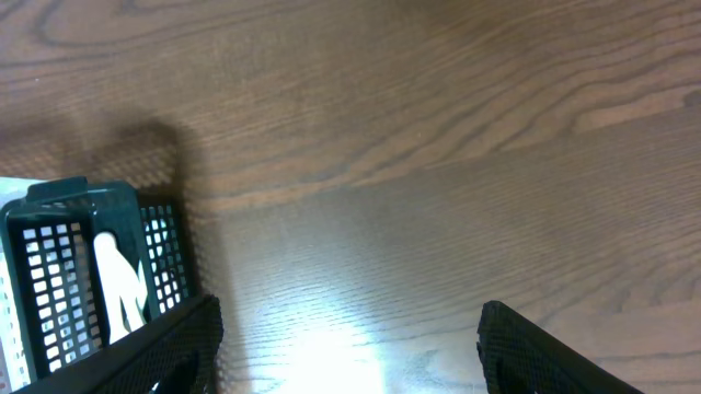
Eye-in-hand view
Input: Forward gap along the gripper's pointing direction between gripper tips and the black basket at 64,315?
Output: Roughly 19.0 cm
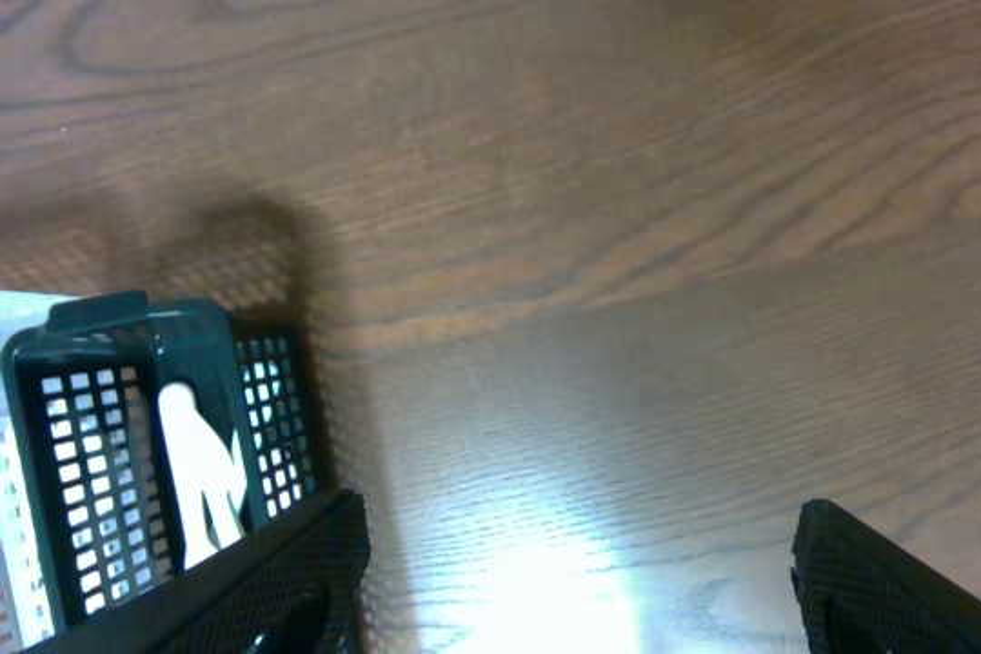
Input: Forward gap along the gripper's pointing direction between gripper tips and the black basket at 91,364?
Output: Roughly 22.9 cm
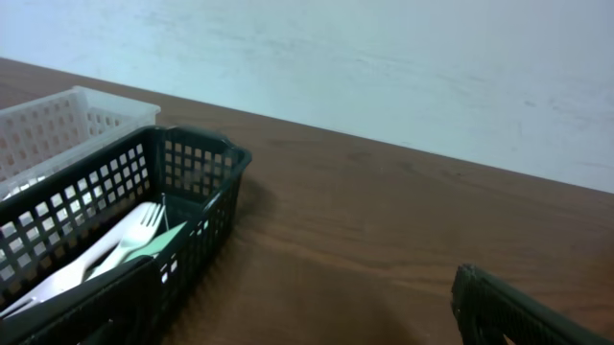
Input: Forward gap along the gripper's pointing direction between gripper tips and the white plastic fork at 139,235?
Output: Roughly 17.2 cm
